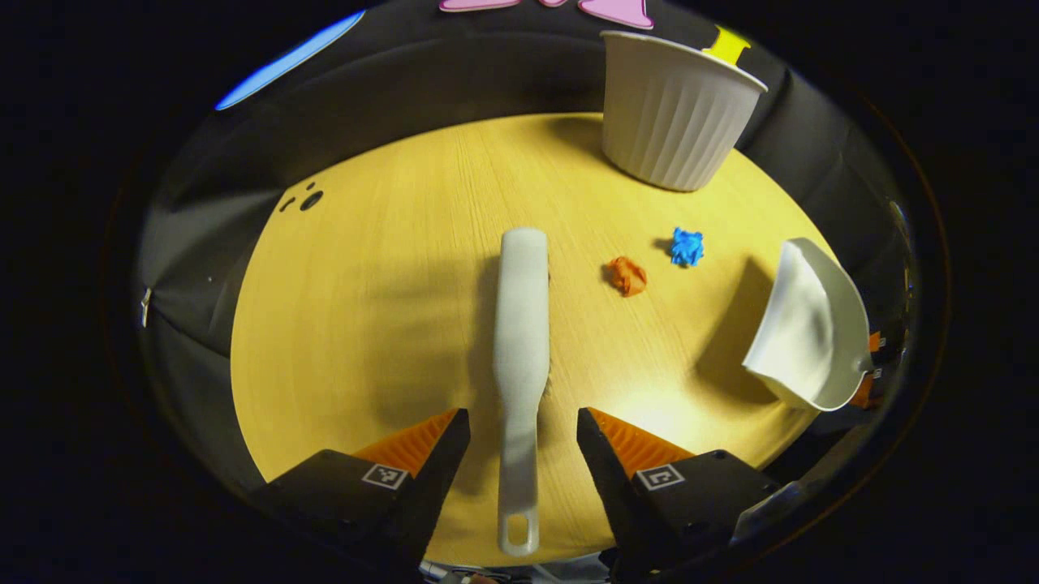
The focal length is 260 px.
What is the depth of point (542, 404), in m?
0.191
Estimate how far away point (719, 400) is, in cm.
17.4
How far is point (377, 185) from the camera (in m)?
0.312
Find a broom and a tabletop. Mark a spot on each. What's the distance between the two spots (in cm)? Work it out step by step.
Broom: at (519, 356), depth ≈ 14.4 cm
Tabletop: at (381, 308), depth ≈ 23.1 cm
Offset in the image plane ≈ 13.9 cm
Depth offset = 23.1 - 14.4 = 8.7 cm
Total distance = √(offset in the image plane² + depth offset²) = √(13.9² + 8.7²) = 16.4 cm
